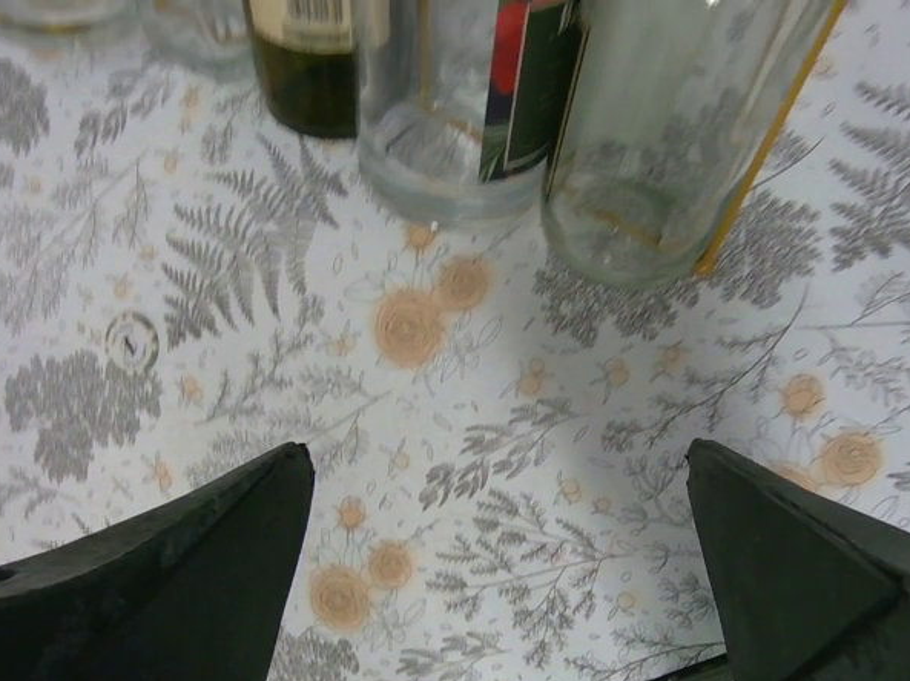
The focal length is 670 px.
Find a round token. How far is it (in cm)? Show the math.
Location: (131, 341)
Edges: (112, 322), (153, 363)
Apparent size = √((153 - 112)² + (363 - 322)²) = 58 px
Real size ≈ 3.9 cm
Depth = focal length × real size / apparent size = 670 × 3.9 / 58 = 45.1 cm
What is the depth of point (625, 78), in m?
0.223
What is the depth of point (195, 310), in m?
0.414
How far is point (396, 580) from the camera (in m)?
0.394
